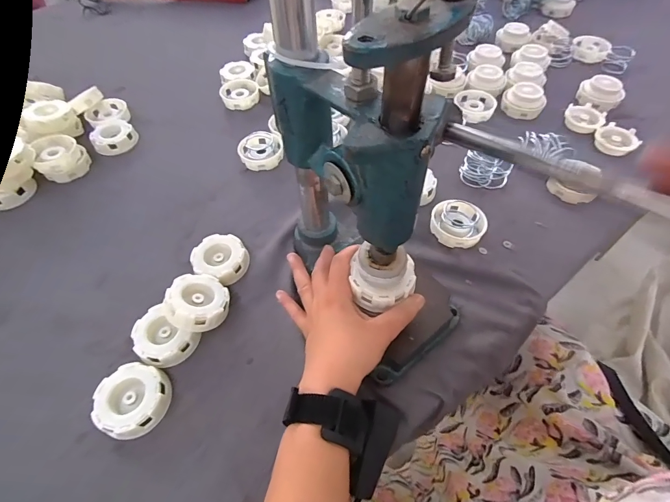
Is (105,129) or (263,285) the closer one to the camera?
(263,285)

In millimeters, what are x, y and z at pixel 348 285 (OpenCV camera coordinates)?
(13, 32, 333)

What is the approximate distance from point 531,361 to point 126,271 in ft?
1.865

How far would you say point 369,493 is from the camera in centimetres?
28.6

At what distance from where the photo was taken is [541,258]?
44.4 cm

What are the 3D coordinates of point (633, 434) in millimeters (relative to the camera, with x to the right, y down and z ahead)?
(351, 215, 426)

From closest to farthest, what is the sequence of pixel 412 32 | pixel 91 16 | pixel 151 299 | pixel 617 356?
1. pixel 412 32
2. pixel 151 299
3. pixel 617 356
4. pixel 91 16

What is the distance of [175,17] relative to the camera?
868 mm

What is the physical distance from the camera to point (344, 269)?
1.115 feet

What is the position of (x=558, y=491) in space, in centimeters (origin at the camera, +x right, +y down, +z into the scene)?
(21.9, 23.7, 35.7)

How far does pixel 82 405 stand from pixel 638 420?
24.78 inches

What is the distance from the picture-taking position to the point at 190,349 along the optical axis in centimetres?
38.0

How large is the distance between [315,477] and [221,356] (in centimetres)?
18.0

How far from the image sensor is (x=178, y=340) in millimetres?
372

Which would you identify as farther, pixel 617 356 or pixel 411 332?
pixel 617 356

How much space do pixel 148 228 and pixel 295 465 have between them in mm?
370

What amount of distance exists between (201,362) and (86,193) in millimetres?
331

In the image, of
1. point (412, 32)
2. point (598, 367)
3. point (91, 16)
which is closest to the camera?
point (412, 32)

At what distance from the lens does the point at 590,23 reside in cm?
82.2

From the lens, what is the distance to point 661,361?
0.676 metres

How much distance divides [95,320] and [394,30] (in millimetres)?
432

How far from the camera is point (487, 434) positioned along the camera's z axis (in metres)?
0.537
